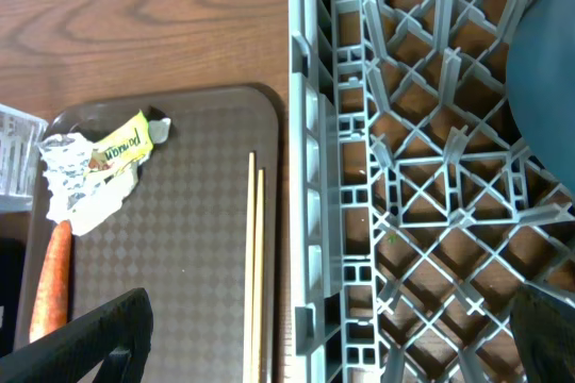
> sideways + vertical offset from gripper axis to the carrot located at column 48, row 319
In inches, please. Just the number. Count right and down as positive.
-11.7, 7.8
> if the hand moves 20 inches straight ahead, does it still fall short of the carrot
no
